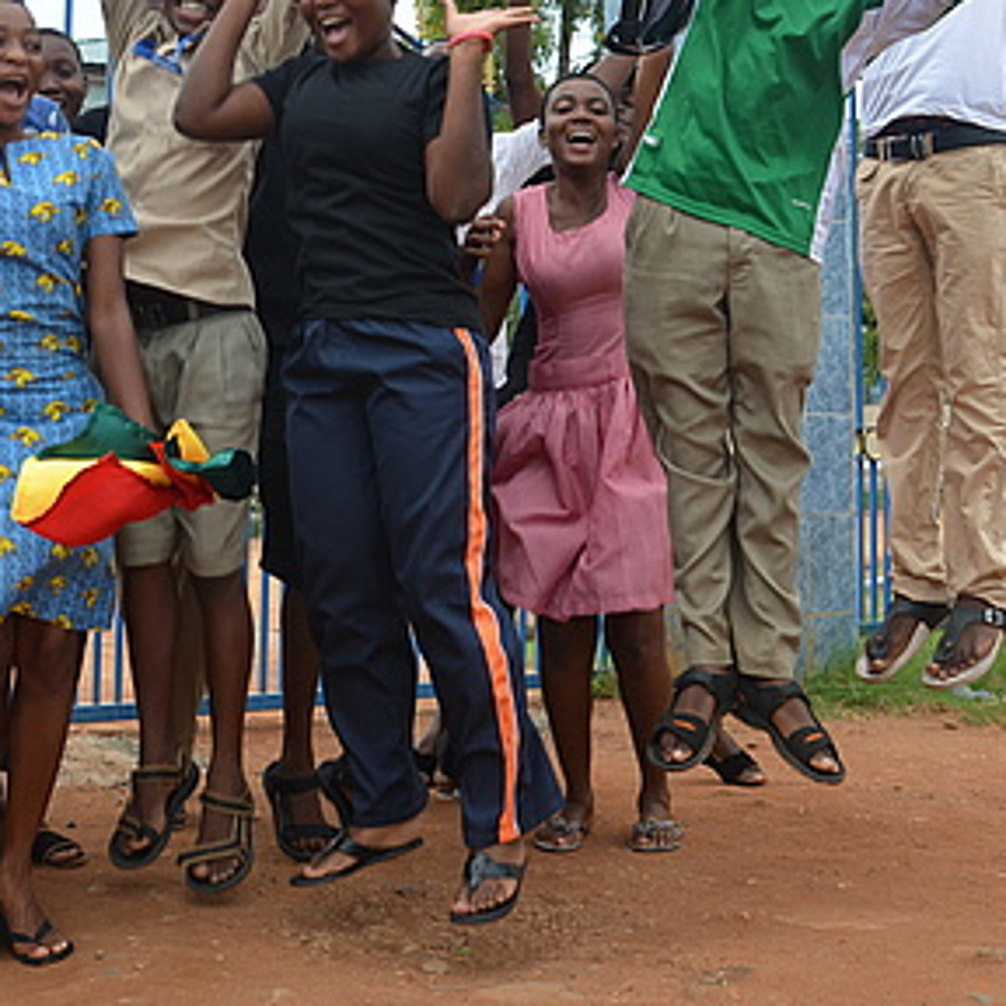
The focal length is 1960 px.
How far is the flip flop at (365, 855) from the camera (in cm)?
378.5
